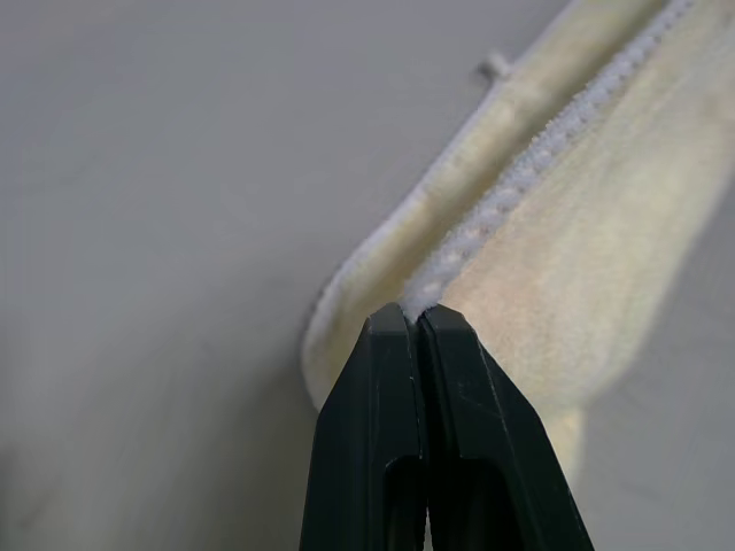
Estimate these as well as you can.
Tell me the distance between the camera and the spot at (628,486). Relative to the camera, the spot at (628,486) sits at a depth of 14.6 centimetres.
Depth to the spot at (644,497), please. Along the camera's viewing axis, the spot at (644,497) is 14.5 centimetres out.
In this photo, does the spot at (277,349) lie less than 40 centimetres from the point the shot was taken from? Yes
